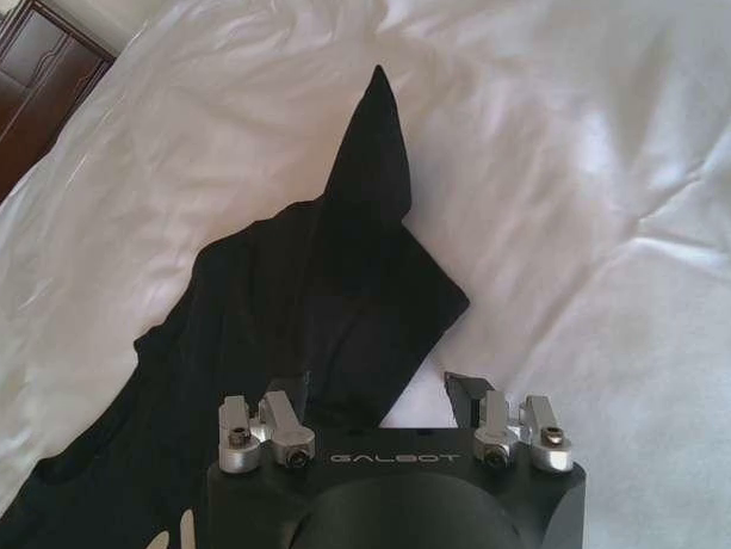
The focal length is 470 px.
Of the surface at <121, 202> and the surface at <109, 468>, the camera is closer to the surface at <109, 468>.
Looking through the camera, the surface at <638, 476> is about 164 millimetres away.
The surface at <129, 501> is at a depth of 342 millimetres.
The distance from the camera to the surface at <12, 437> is 512 millimetres.
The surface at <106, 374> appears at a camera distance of 459 millimetres.
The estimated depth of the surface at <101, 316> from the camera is 512 millimetres.
